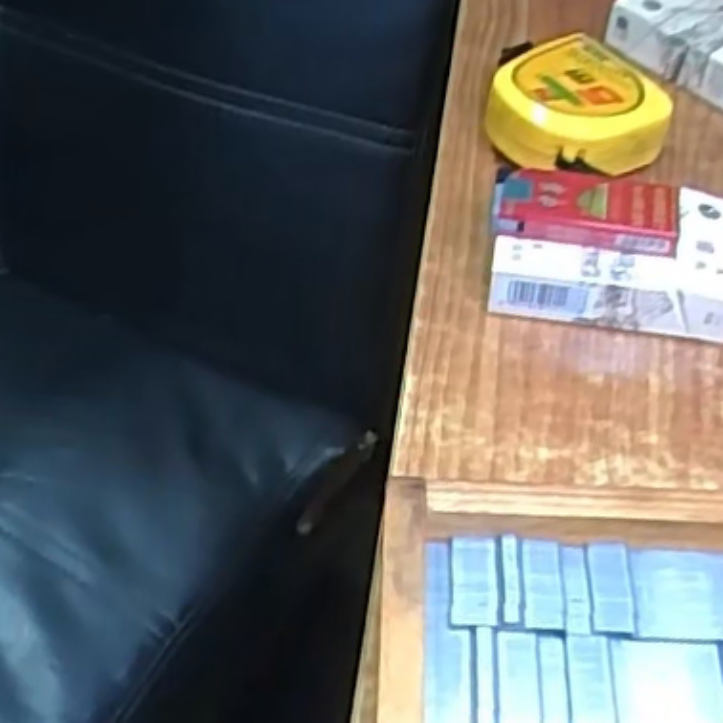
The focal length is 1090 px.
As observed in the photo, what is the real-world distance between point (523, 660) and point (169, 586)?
18.85 inches

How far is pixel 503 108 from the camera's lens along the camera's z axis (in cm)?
45.3

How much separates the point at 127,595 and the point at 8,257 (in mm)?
365

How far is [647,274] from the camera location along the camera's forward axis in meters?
0.389

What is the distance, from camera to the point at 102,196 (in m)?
0.889

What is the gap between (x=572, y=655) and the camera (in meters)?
0.306

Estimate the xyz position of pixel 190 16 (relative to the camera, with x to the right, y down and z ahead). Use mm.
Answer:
(-116, -234, 753)

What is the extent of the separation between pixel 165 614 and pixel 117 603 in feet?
0.114

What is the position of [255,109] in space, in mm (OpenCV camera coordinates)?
(-74, -176, 777)

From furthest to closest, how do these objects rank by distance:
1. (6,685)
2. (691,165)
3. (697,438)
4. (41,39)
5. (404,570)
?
(41,39) > (6,685) > (691,165) > (697,438) > (404,570)

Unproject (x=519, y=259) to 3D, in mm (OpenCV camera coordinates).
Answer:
(57, -37, 396)

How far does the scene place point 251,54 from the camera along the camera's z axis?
74.8 cm

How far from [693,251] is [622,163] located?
69 mm

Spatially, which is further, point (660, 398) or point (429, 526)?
point (660, 398)

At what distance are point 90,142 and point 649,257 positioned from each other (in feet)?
1.915

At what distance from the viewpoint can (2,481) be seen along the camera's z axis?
0.770 m

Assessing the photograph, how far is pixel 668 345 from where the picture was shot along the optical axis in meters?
0.399

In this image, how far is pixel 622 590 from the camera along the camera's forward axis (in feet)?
1.048

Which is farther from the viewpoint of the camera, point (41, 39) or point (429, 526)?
point (41, 39)

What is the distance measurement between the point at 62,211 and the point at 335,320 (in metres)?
0.256

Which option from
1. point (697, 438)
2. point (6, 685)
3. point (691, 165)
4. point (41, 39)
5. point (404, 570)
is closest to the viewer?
point (404, 570)

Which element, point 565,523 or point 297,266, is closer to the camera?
point 565,523

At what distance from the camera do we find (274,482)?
0.805 meters
